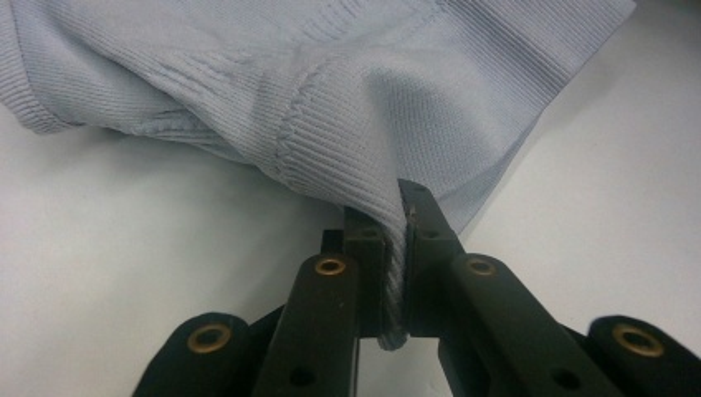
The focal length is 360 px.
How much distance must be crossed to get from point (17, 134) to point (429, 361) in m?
0.174

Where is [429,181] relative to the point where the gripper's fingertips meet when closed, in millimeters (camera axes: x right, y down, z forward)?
(17, -13, 7)

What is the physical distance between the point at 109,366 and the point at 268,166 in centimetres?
8.1

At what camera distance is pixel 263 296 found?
4.71 inches

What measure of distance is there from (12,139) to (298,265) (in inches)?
4.78

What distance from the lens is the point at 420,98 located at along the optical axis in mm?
106

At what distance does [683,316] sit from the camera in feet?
0.405

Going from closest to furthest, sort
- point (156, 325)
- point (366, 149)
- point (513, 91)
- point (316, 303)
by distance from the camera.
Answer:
point (316, 303) < point (366, 149) < point (156, 325) < point (513, 91)

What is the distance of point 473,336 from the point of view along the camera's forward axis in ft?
0.199

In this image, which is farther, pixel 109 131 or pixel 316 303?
pixel 109 131

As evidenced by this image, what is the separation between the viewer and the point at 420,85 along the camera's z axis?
10.4 centimetres

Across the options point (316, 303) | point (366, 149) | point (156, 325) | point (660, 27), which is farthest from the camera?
point (660, 27)

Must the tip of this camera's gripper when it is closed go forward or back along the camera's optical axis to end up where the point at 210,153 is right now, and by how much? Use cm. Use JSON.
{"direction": "forward", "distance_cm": 2.5}

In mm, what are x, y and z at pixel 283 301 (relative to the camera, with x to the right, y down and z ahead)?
(-22, 34, 120)

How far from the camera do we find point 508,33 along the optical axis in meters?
0.130

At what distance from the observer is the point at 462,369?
0.223ft

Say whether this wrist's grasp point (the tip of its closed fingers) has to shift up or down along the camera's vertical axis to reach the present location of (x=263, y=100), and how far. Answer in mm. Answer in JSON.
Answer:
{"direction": "up", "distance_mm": 33}

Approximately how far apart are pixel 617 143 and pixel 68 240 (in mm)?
215

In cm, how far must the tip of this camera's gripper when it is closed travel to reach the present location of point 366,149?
3.2

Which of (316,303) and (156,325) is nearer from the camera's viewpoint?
(316,303)

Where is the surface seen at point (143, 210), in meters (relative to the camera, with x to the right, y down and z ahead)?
(-0.075, 0.004, 0.129)

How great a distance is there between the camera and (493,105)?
0.424ft

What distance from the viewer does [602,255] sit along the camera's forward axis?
0.429 ft

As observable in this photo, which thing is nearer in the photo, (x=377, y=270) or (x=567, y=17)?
(x=377, y=270)

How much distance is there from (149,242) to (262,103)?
0.229 feet

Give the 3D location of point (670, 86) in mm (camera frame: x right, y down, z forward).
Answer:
(147, -51, 163)

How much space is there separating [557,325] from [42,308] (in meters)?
0.145
